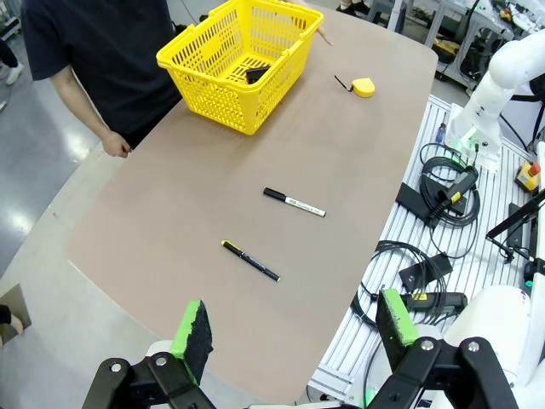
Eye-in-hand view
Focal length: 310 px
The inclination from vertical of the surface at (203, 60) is 5°.
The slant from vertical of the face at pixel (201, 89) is 9°.
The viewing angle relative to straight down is 26°.
